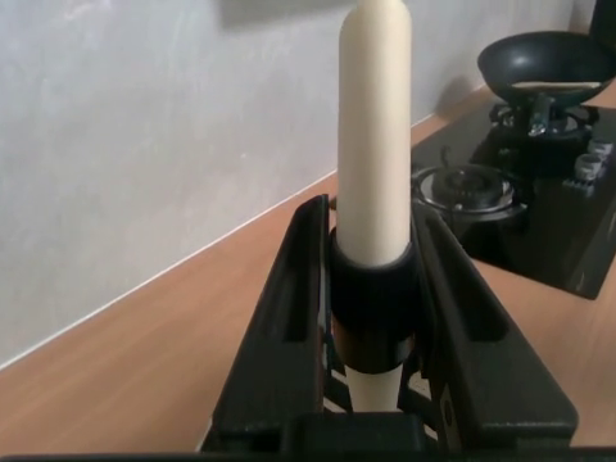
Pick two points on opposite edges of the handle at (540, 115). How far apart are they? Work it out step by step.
Physical size ~ 8.0 cm
Opposite edges: (536, 136), (545, 93)
Apparent size = sqrt((545 - 536)**2 + (136 - 93)**2) = 44 px
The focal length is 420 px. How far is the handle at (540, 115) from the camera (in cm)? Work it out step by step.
Depth = focal length * physical size / apparent size = 420 * 8.0 / 44 = 76.4 cm
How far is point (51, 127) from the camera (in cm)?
44.3
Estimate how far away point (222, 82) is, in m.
0.592
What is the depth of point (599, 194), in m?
0.665
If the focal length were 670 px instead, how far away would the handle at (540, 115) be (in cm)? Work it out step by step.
Depth = focal length * physical size / apparent size = 670 * 8.0 / 44 = 121.8 cm
